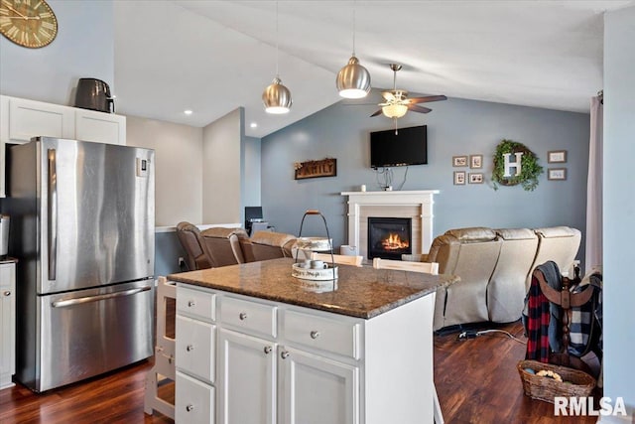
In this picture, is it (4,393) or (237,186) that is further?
(237,186)

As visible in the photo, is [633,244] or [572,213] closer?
[633,244]

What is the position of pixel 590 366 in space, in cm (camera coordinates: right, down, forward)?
(197, 111, 293)

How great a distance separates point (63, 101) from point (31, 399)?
7.70 ft

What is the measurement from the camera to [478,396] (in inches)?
106

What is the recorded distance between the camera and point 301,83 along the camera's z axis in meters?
7.00

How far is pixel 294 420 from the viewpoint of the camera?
5.38 ft

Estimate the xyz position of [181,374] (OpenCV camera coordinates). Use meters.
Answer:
(-0.71, 0.85, 2.12)

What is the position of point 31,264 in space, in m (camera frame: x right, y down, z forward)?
(-1.98, 0.36, 2.82)

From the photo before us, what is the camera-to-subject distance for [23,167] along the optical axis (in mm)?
2885

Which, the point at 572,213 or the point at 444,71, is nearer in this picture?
the point at 444,71

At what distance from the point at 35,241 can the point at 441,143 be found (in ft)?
19.5

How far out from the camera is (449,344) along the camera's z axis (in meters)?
3.71

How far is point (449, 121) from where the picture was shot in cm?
680

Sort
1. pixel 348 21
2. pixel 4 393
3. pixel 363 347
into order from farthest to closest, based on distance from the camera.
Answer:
pixel 348 21
pixel 4 393
pixel 363 347

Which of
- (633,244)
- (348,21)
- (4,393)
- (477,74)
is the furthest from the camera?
(477,74)

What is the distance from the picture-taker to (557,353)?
2887 mm

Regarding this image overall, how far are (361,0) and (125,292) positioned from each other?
2.79m

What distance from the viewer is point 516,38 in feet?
9.45

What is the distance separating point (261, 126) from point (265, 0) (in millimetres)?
5188

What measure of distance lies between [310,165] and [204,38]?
387cm

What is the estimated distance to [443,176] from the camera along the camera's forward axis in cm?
692

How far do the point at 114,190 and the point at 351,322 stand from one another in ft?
7.79
